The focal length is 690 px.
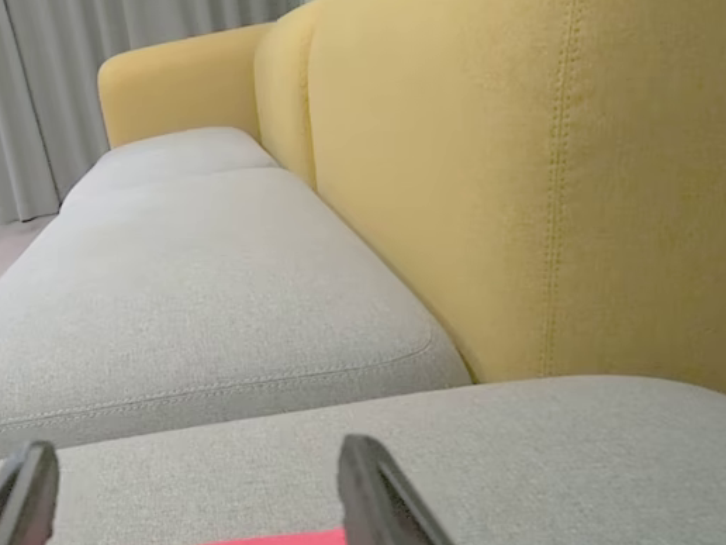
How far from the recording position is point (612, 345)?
58.5cm

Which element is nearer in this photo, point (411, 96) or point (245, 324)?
point (245, 324)

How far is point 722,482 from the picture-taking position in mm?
356

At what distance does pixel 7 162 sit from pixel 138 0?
991 mm

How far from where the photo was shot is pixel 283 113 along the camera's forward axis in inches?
72.60

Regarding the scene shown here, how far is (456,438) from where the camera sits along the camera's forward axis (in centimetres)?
39.9

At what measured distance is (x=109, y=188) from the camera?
5.419 ft

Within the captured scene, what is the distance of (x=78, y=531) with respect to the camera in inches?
12.18

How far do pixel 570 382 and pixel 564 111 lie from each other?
0.611ft

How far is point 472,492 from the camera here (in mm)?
341

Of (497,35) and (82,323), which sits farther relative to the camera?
(82,323)

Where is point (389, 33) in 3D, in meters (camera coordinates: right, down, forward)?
(0.023, -0.273, 0.898)

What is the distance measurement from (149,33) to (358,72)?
2.66 m

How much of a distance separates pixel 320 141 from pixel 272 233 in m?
0.62

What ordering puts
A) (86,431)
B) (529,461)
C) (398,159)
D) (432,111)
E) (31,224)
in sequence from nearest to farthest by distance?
(529,461)
(86,431)
(432,111)
(398,159)
(31,224)

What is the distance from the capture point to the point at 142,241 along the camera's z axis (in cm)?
92.4

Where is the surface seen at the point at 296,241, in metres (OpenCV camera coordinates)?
(-0.083, -0.038, 0.889)

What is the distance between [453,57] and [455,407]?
353 mm

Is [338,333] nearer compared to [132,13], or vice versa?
[338,333]

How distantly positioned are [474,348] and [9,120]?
129.91 inches

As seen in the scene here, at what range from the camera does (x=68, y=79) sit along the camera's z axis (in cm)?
333.0

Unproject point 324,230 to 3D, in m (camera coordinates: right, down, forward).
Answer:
(-0.053, -0.055, 0.960)

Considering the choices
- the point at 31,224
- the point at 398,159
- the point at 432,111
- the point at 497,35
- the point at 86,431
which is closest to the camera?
the point at 86,431
